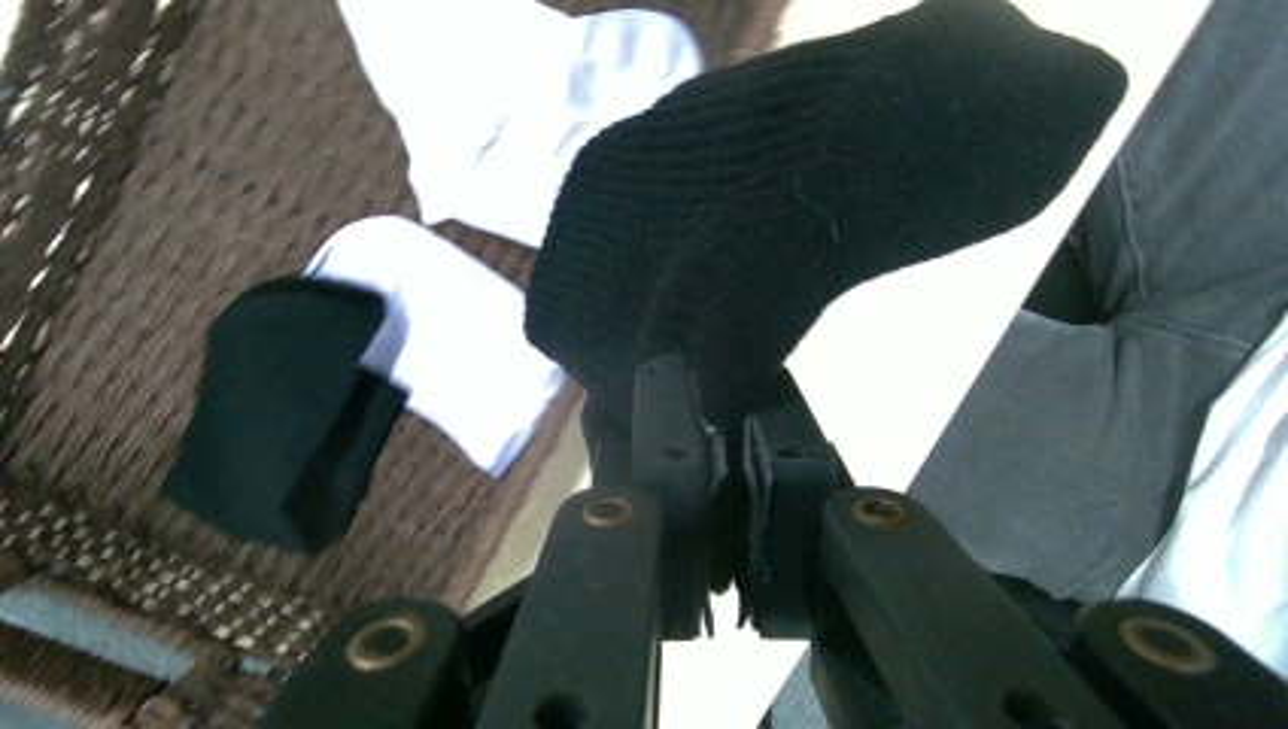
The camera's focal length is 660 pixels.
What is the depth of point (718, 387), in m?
0.111
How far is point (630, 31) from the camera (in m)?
0.306
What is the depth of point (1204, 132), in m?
0.423
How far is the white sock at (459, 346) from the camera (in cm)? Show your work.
Actual span ≈ 13.4 cm
Endpoints: (331, 241), (540, 412)
Apparent span = √((540 - 331)² + (412 - 241)²) = 270 px
Distance = focal length × actual span / apparent span = 660 × 13.4 / 270 = 32.8 cm
